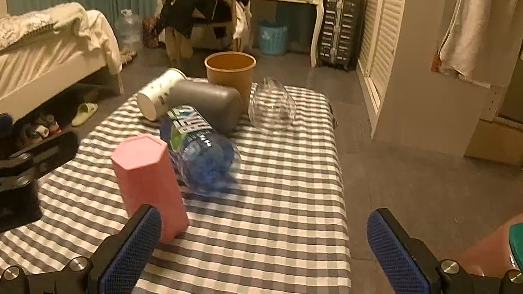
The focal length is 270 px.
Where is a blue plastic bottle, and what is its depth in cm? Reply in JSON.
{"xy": [205, 157], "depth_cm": 29.4}
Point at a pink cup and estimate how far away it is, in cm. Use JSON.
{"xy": [142, 163], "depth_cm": 20.8}
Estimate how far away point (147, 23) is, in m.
2.611
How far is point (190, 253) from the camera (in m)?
0.241
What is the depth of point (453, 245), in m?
0.813
